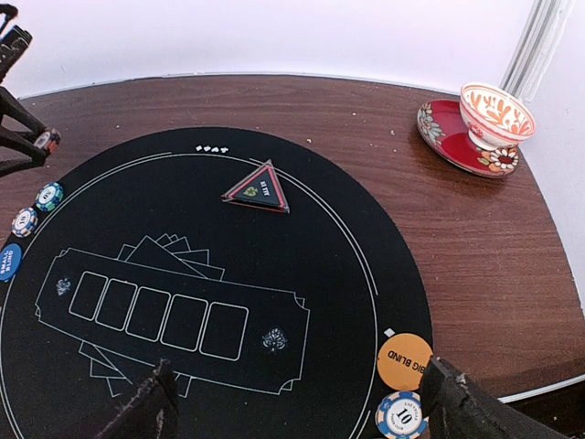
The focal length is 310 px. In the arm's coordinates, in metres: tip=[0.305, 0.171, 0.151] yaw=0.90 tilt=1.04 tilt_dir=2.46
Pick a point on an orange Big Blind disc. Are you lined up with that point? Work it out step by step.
Orange Big Blind disc: at (405, 354)
Spot straight below the gripper: (299, 400)
Error right in the image: about 0.085 m
Error up in the image: about 0.031 m
Image right, in the arm's axes = (cos(yaw), sin(yaw)) = (cos(0.90), sin(0.90)) = (0.622, 0.783)
Image up, in the arm's axes = (-sin(yaw), cos(yaw)) = (-0.783, 0.622)
Move = error right * image right + error up * image up = 0.085 * (0.622, 0.783) + 0.031 * (-0.783, 0.622) = (0.029, 0.086) m
Goal = tip + move = (0.305, 0.171) + (0.029, 0.086) = (0.334, 0.257) m
Length of the move = sqrt(0.029^2 + 0.086^2) = 0.091 m
Lined up (within 0.02 m)? 0.091 >= 0.02, so no
